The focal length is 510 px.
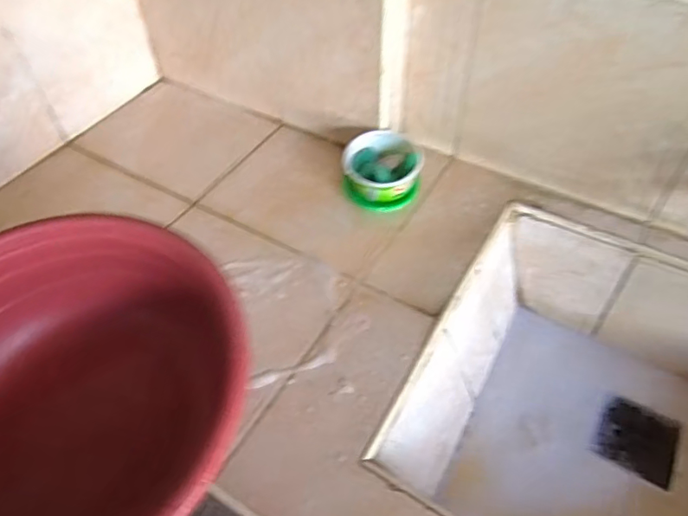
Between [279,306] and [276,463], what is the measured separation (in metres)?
0.201

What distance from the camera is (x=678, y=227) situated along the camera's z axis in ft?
2.371

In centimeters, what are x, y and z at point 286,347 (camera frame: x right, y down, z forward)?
(-7.1, 11.0, 62.8)

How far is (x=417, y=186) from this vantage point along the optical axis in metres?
0.803

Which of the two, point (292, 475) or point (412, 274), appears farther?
point (412, 274)

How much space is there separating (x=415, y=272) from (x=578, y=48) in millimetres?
346

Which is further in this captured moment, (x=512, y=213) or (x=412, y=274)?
(x=512, y=213)

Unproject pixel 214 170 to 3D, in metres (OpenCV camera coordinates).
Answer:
(-0.220, -0.149, 0.868)

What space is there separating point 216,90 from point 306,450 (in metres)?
0.716

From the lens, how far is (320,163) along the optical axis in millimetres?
857

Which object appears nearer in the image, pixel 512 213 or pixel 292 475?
pixel 292 475

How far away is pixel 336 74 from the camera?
2.620 ft

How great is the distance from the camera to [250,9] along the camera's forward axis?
31.65 inches

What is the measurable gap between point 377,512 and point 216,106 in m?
0.780

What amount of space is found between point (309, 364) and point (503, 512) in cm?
31.9

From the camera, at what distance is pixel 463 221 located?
0.765 meters

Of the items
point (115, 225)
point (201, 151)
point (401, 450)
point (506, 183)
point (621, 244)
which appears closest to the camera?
point (115, 225)

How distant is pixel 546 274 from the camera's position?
2.687 feet

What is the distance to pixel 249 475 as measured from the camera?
0.533 m

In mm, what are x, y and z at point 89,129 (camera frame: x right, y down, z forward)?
(-474, -240, 956)

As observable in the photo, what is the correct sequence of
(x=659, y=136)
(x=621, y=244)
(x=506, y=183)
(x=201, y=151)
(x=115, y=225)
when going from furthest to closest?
1. (x=201, y=151)
2. (x=506, y=183)
3. (x=621, y=244)
4. (x=659, y=136)
5. (x=115, y=225)

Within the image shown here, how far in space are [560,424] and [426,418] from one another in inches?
9.21

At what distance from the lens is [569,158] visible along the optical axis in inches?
29.53
